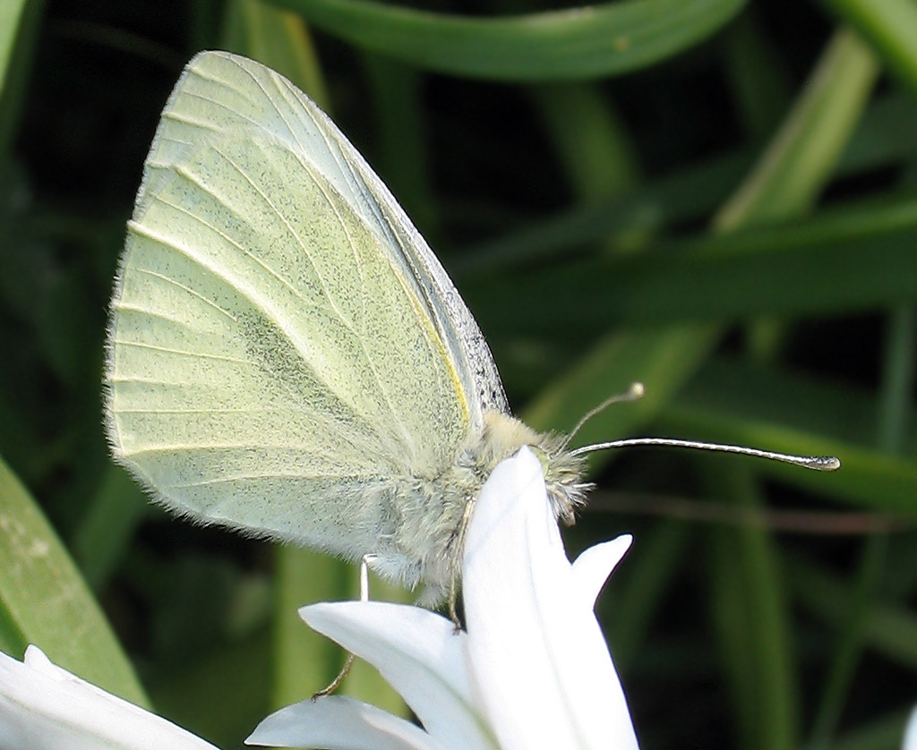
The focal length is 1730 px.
what is distance of the white flower at (497, 654) to the camera
(a) 0.107 metres
(b) 0.076 metres
(c) 0.153 metres
Answer:
b
